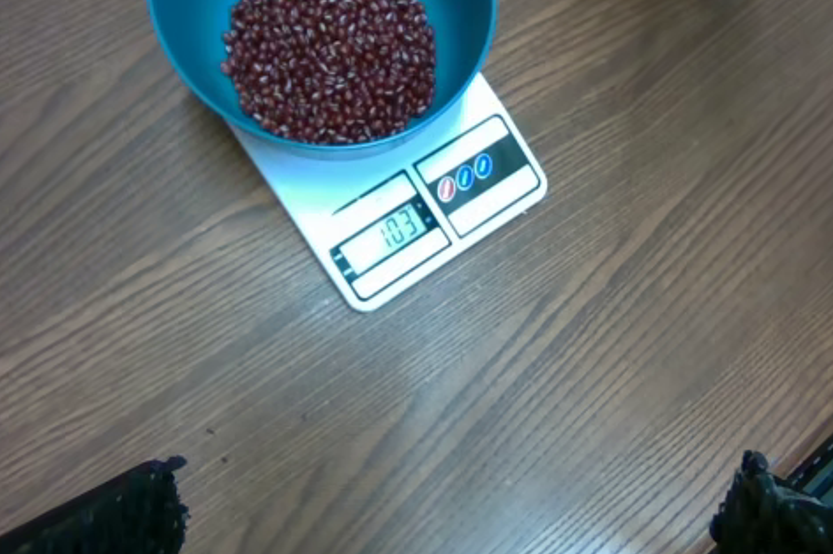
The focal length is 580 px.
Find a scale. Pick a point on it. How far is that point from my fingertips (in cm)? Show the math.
Where the fingertips would meet: pixel (457, 494), depth: about 9.5 cm
Scale: pixel (392, 210), depth: about 35.6 cm
Forward = object depth - fingertip depth = 35.6 - 9.5 = 26.1 cm
Right of the fingertips: about -4.3 cm
Down from the fingertips: about -8.4 cm
Distance = sqrt(forward^2 + right^2 + down^2) = sqrt(26.1^2 + (-4.3)^2 + (-8.4)^2) = 27.8 cm
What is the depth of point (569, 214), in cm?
39.5
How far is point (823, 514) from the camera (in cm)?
7.6
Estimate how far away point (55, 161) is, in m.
0.344
